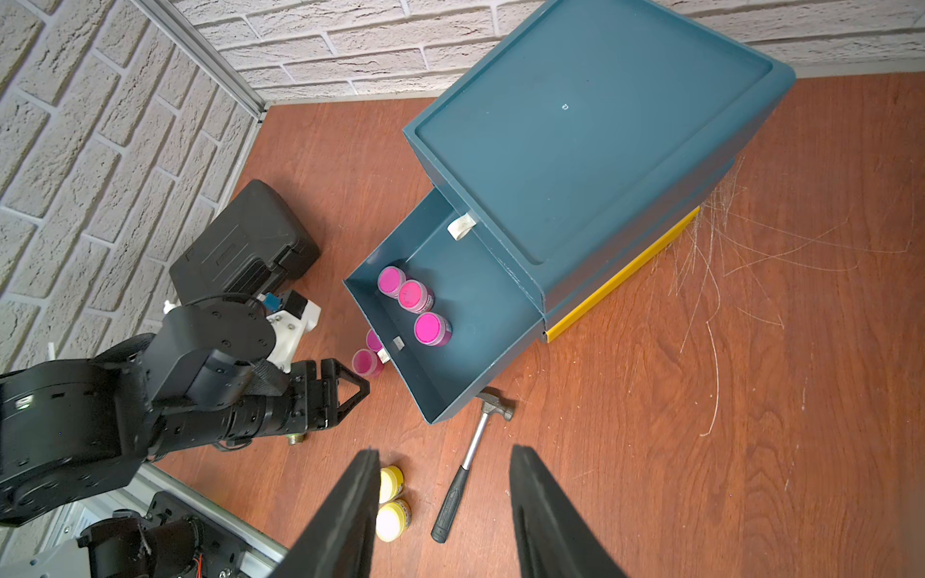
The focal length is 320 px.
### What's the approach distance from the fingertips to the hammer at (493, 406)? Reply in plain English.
Approx. 22.6 cm.

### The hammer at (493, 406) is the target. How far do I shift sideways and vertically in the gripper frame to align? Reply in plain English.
You'd move 5.4 cm right and 21.0 cm down.

